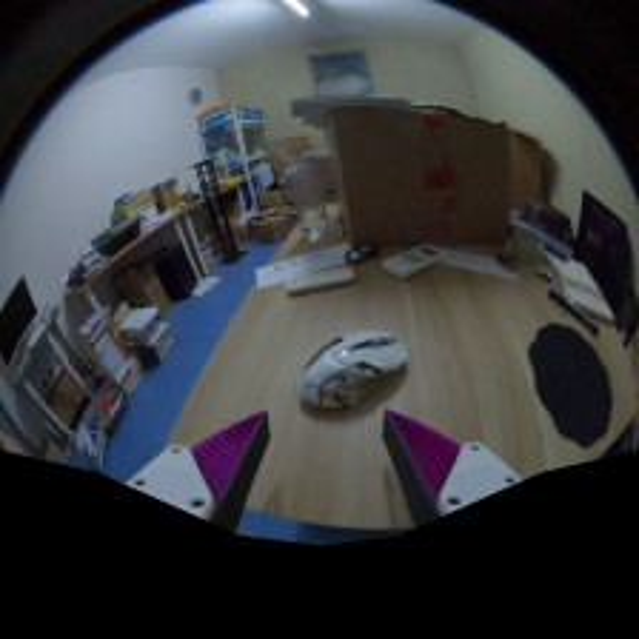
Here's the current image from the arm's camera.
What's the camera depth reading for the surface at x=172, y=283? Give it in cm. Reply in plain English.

Approximately 195 cm.

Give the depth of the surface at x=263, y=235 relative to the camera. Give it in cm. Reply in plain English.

Looks like 264 cm.

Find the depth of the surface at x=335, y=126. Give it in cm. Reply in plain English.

Maybe 36 cm.

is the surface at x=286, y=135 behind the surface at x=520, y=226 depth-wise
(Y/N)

Y.

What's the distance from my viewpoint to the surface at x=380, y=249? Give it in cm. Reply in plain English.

Its depth is about 51 cm.

